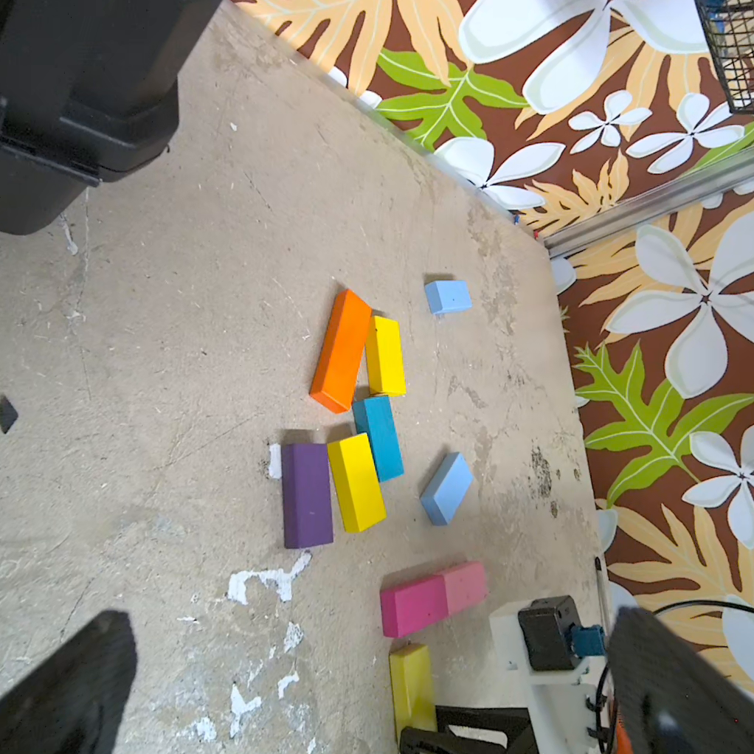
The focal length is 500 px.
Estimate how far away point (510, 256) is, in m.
0.682
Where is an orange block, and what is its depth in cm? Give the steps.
Pixel: (338, 367)
Edges: (327, 409), (359, 297)
Apparent span = √((359 - 327)² + (409 - 297)²) = 116 px
True span ≈ 9.0 cm
Depth = focal length × true span / apparent span = 500 × 9.0 / 116 = 38.8 cm
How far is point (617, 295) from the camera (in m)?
0.803
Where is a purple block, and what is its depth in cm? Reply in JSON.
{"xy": [304, 456], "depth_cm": 32.0}
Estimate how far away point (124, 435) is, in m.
0.255
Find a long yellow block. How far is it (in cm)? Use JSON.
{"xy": [412, 681], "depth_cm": 34.4}
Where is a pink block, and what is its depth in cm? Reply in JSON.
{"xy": [466, 582], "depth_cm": 41.5}
